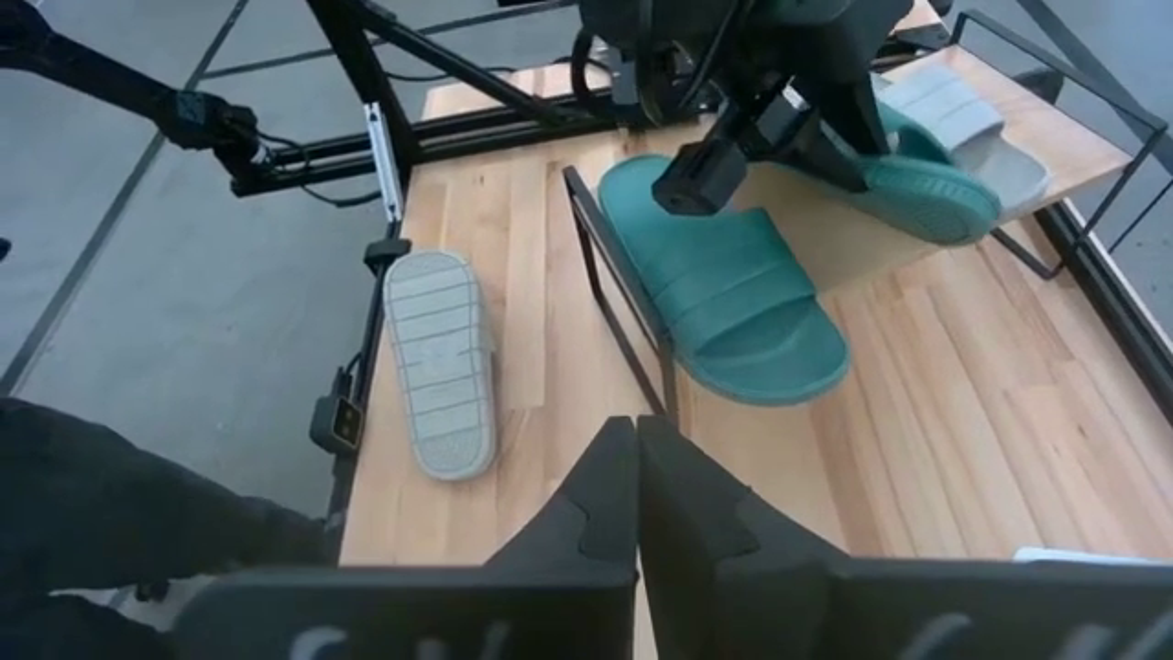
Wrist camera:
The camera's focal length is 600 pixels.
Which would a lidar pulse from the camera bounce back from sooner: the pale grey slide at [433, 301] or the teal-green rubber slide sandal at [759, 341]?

the teal-green rubber slide sandal

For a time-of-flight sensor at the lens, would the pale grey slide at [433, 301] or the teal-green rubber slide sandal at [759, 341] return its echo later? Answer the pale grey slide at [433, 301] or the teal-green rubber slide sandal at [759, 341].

the pale grey slide

